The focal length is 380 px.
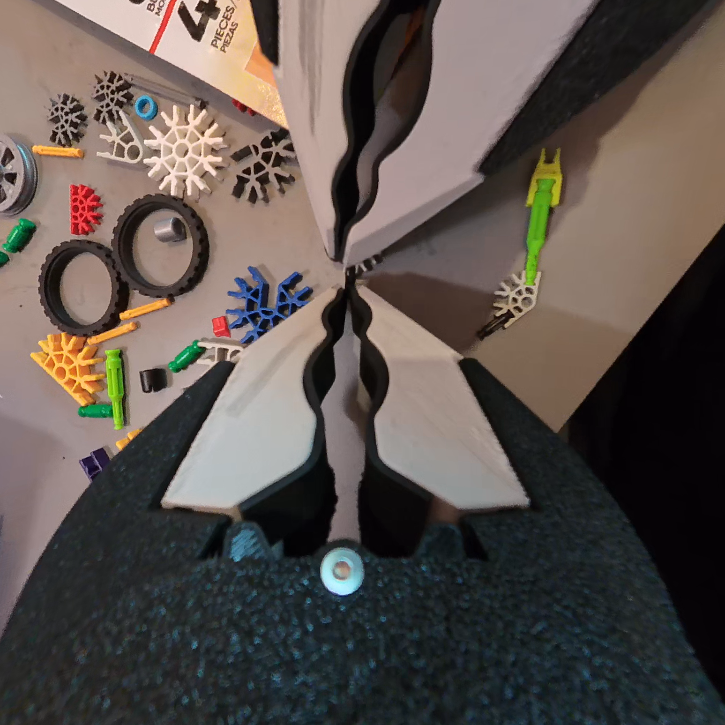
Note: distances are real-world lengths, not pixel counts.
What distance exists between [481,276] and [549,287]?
0.080 feet

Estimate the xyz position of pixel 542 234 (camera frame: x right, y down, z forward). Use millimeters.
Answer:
(63, -46, 132)

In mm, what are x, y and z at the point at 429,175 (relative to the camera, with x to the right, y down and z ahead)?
(17, -48, 92)

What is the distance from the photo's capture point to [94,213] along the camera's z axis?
0.162 m

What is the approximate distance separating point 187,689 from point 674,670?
0.188 feet

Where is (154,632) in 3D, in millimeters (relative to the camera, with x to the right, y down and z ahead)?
(-25, 32, 48)

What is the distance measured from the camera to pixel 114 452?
181 mm

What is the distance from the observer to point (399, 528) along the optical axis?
0.256 ft

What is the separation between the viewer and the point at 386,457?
7.3 centimetres

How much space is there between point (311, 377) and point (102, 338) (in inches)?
5.28

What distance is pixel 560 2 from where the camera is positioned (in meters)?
0.059

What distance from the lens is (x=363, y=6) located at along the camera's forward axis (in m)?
0.071

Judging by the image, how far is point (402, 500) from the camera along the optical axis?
7.2 cm

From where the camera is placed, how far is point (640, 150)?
0.128 meters

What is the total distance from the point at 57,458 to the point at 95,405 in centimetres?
3.9

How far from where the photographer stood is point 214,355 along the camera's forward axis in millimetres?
165

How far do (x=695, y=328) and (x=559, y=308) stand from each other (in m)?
0.054
